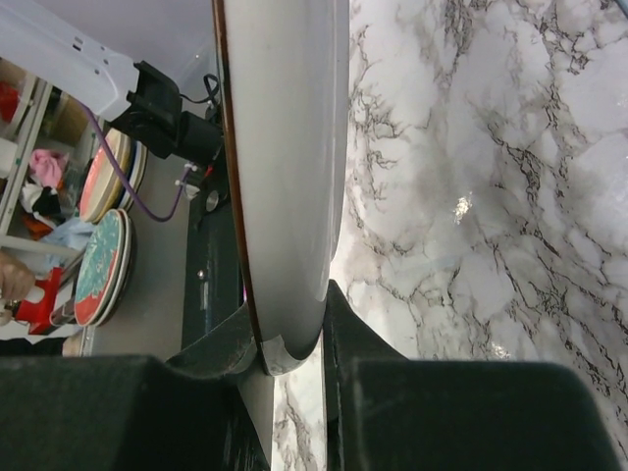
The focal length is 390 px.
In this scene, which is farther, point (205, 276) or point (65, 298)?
point (65, 298)

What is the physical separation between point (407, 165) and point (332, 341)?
0.813 ft

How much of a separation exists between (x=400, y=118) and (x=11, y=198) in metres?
2.205

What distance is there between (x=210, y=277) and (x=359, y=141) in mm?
260

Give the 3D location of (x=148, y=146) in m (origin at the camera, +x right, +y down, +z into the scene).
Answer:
(-0.217, -0.117, 0.495)

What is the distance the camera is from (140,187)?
764mm

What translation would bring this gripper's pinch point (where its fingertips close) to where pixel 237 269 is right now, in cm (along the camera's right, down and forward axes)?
(-8.6, 1.8, 30.4)

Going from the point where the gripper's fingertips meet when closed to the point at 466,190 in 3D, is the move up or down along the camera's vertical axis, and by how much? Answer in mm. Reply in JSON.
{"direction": "up", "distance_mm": 52}

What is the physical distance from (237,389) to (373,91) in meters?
0.348

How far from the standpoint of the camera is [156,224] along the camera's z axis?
66.3 cm

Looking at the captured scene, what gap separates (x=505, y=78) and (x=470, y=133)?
4.3 cm

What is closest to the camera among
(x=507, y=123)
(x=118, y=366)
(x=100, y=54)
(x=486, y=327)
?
(x=118, y=366)

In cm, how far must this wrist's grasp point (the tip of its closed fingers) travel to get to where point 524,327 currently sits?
14.9

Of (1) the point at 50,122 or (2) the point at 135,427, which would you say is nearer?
(2) the point at 135,427

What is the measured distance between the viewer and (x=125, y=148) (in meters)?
0.746

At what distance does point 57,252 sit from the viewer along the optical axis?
6.119ft

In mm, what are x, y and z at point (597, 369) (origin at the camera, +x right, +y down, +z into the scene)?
(142, 67, 193)

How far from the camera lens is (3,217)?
1840mm

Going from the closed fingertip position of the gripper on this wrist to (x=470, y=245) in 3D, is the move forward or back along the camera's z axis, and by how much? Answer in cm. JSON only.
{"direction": "forward", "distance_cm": 10.8}

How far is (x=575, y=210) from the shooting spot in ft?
0.712

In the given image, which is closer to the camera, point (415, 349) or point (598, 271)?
point (598, 271)

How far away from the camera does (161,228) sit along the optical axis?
0.646m

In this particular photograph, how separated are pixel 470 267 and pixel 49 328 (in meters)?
1.131

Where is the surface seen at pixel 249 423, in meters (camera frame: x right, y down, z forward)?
(-0.012, 0.034, 0.071)

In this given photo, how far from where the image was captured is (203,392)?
0.045m

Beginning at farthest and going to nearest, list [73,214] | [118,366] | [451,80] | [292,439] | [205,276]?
[73,214] > [205,276] > [292,439] > [451,80] > [118,366]

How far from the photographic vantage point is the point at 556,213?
8.81 inches
